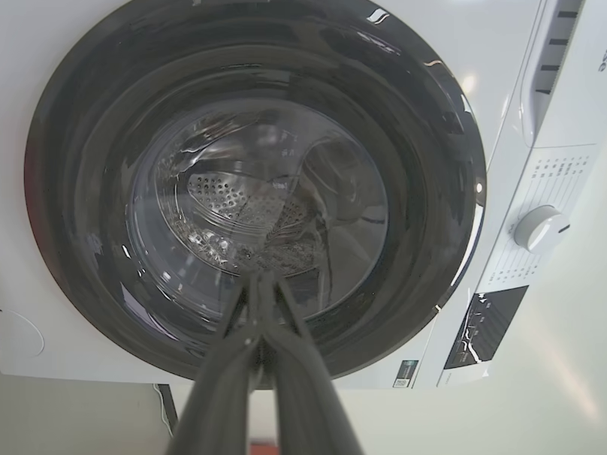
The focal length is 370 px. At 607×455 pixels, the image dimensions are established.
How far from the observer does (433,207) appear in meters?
0.442

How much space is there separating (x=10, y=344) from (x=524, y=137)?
32.13 inches

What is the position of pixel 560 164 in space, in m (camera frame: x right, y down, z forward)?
(0.311, -0.076, 0.482)

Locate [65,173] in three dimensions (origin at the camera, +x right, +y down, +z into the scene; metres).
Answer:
(-0.267, -0.062, 0.393)

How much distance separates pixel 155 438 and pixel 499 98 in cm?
175.9

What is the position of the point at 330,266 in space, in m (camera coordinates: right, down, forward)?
(0.036, 0.053, 0.513)

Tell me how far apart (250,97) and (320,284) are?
264 mm

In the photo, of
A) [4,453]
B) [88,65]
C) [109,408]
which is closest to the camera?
[88,65]

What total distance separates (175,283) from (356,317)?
0.857 ft

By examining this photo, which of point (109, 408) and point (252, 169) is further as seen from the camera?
point (109, 408)

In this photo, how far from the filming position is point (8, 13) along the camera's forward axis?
0.346 m

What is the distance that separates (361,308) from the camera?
1.649 feet

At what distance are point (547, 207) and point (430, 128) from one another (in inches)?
8.84

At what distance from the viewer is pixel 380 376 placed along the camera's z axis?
631 mm

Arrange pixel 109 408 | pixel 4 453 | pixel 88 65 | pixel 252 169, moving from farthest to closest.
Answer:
1. pixel 109 408
2. pixel 4 453
3. pixel 252 169
4. pixel 88 65

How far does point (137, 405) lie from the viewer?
1336mm

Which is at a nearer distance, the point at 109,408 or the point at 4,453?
the point at 4,453

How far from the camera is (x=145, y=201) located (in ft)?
1.486

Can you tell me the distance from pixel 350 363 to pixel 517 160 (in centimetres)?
34.0

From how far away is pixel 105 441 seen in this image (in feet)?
3.469

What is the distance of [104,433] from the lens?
104.9 centimetres

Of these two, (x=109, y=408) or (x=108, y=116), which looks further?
(x=109, y=408)

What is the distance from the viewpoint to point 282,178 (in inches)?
18.75
